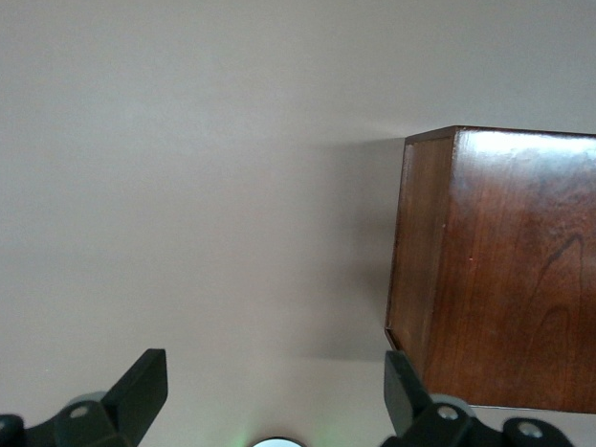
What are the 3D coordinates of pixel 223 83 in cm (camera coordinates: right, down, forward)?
(-12.2, -22.9, 60.9)

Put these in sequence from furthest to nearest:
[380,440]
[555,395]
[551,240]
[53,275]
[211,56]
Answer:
[380,440]
[53,275]
[211,56]
[555,395]
[551,240]

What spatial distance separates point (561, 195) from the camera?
42.1cm

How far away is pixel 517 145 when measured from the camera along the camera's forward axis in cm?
41.3

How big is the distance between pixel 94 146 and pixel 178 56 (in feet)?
0.684

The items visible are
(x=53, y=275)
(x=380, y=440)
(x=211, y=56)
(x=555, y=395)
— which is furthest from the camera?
(x=380, y=440)

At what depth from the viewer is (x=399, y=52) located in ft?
1.961

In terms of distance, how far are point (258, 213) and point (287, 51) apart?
0.884ft

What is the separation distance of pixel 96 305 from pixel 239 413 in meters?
0.336

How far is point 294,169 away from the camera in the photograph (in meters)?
0.630

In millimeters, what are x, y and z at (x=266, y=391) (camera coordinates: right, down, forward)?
(-60, 318, 696)

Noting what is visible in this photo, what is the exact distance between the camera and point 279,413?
0.703m

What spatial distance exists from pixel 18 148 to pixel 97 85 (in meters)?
0.177

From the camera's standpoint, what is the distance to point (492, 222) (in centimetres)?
42.7

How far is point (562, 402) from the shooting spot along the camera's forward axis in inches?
18.19

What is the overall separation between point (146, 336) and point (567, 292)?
664mm

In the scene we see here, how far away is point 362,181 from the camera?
0.631 metres

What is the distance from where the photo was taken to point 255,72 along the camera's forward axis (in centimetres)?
60.6

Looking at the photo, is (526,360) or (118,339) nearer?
(526,360)

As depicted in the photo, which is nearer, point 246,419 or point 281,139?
point 281,139

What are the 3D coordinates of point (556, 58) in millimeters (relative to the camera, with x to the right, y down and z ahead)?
(416, -265, 597)

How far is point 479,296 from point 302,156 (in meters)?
0.344

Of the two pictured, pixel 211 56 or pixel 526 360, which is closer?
pixel 526 360
